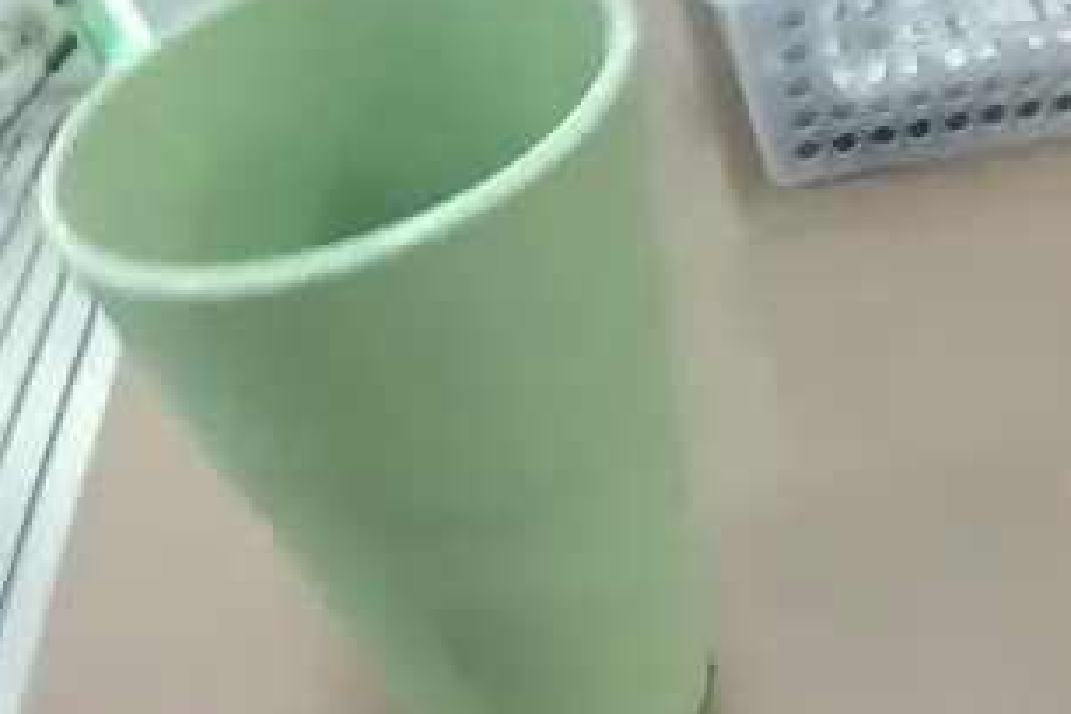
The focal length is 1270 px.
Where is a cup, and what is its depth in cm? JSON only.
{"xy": [407, 92], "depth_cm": 21.0}
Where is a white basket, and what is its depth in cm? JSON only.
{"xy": [904, 61], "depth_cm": 34.7}
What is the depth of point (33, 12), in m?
0.827
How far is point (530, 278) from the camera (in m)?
0.152
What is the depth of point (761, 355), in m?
0.337
